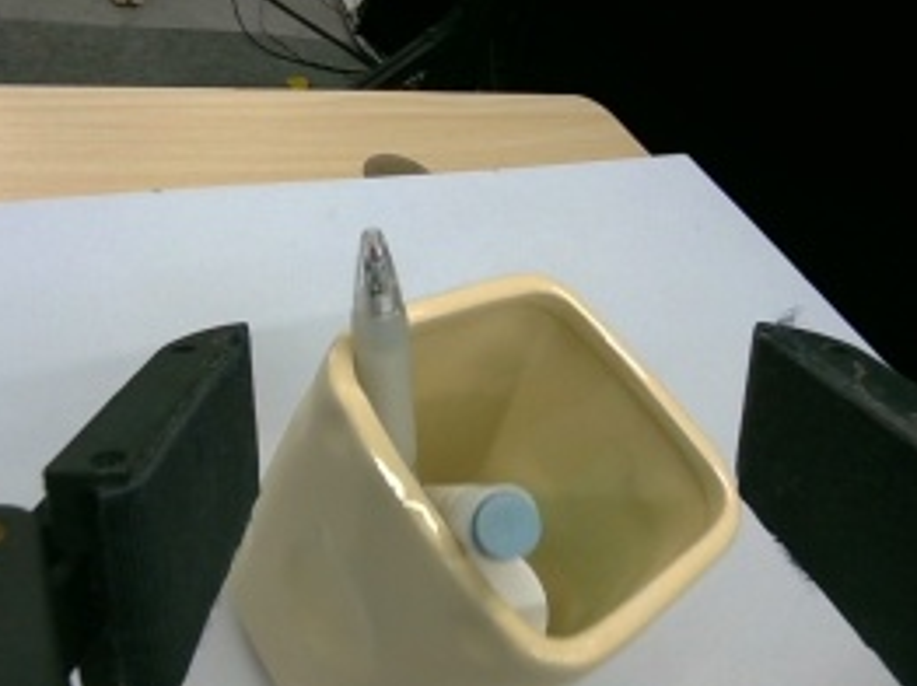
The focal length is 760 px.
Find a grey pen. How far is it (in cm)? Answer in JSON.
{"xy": [379, 309], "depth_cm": 14.8}
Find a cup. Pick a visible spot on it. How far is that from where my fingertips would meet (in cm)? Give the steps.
Where the fingertips would meet: at (501, 369), depth ≈ 11.4 cm
Cup: at (397, 652), depth ≈ 15.4 cm
Ahead = object depth - fingertip depth = 15.4 - 11.4 = 4.0 cm
Right of the fingertips ≈ -1.8 cm
Down from the fingertips ≈ 6.1 cm
Total distance = sqrt(ahead^2 + right^2 + down^2) = sqrt(4.0^2 + (-1.8)^2 + 6.1^2) = 7.5 cm
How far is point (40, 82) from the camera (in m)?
1.348
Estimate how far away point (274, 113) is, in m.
0.431
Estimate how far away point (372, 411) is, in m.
0.150
